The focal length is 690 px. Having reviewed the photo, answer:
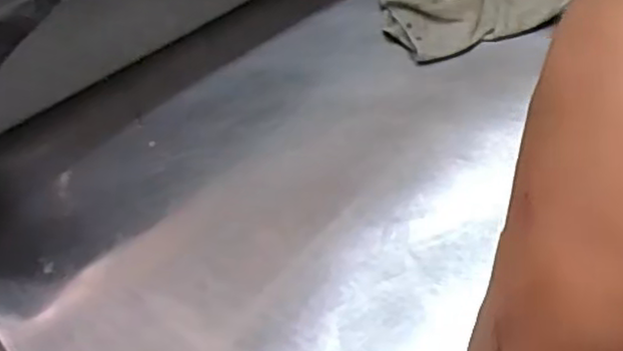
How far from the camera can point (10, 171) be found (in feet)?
2.087

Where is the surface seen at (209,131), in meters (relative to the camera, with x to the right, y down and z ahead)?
(-0.095, -0.045, 0.703)

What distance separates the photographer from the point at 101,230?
2.126 ft

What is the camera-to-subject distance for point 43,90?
657mm

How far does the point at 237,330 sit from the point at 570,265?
439 mm

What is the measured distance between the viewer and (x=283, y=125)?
704 millimetres

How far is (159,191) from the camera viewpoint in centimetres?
66.9

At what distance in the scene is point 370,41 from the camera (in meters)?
0.742

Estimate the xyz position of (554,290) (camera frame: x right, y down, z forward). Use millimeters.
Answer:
(58, 27, 160)

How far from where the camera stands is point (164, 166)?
68.0cm

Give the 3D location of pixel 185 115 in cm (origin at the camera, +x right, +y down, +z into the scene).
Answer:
(-12.0, -6.1, 71.4)

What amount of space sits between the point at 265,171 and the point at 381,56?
175mm

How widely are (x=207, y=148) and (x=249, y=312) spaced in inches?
7.15

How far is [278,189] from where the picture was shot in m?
0.666

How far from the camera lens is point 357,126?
0.693 metres

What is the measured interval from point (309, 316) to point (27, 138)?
0.296 meters
